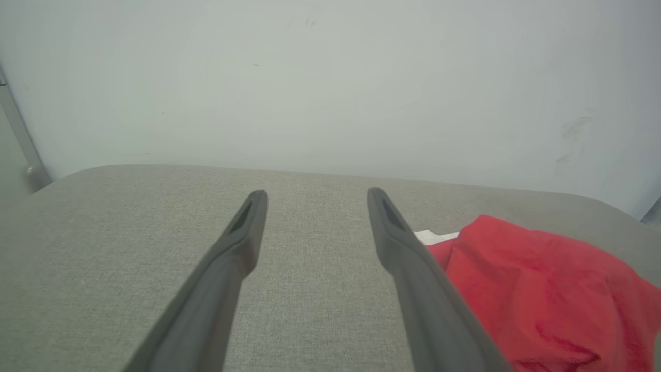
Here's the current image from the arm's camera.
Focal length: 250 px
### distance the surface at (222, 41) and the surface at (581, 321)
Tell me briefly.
Just about 642 millimeters.

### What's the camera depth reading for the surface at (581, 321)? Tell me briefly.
Looks like 156 millimeters.

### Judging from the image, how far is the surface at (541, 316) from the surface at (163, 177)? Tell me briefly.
Best guess: 485 millimeters.

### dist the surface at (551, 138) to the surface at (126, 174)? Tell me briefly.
986 millimeters or so.

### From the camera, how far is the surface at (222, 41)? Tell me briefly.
Roughly 509 millimeters.

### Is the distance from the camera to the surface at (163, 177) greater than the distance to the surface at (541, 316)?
Yes

